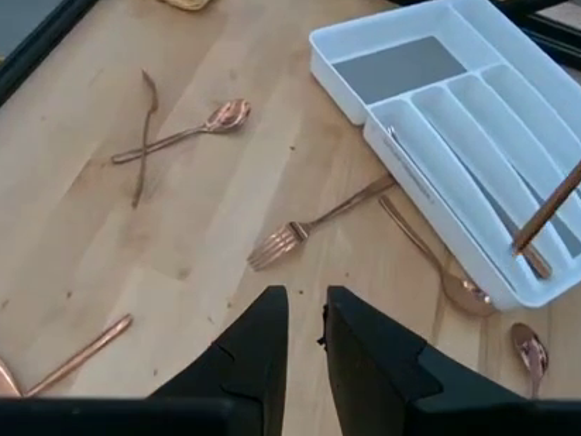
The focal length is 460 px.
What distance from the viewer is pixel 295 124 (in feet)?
1.757

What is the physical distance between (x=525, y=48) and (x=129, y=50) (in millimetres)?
504

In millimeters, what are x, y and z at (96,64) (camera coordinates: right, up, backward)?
(-224, 178, -520)

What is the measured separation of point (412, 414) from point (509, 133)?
568 mm

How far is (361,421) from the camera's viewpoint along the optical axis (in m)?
0.081

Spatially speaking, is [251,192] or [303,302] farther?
[251,192]

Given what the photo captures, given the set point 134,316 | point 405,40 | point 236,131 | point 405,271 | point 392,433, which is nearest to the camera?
point 392,433

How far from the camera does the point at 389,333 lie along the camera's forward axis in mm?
79

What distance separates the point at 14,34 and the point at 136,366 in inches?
69.71

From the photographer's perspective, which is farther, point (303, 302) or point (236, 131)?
point (236, 131)

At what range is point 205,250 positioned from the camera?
1.413 feet

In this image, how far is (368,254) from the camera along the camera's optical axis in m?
0.466

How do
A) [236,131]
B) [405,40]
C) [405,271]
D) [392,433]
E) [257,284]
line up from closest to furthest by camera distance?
[392,433] < [257,284] < [405,271] < [236,131] < [405,40]

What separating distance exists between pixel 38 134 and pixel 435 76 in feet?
1.608

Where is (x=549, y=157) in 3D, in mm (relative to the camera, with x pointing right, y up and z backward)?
(293, 68, -532)

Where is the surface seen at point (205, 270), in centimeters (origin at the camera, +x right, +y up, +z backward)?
(-8.0, -4.9, -42.0)

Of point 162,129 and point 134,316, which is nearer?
point 134,316

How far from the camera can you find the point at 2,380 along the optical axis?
13.07 inches

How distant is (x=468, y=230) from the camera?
0.491 meters

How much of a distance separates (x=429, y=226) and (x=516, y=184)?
10.6 centimetres

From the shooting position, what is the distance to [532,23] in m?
0.704

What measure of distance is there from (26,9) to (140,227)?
177.8 cm

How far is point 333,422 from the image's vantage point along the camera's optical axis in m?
0.375
